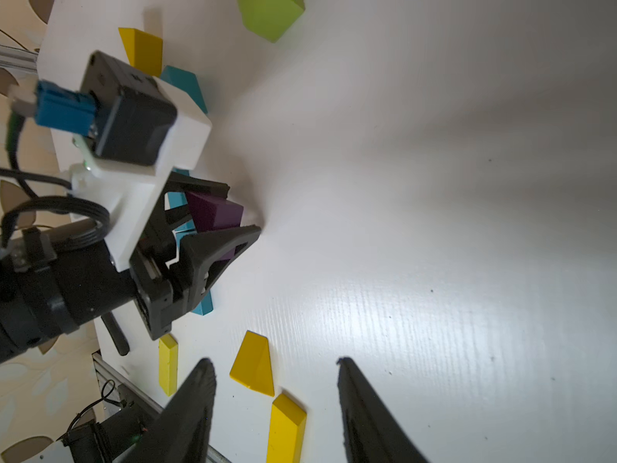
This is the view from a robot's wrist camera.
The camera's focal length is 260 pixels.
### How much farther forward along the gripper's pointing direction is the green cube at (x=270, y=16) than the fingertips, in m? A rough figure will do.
Roughly 0.15 m.

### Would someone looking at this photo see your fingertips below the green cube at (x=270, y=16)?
Yes.

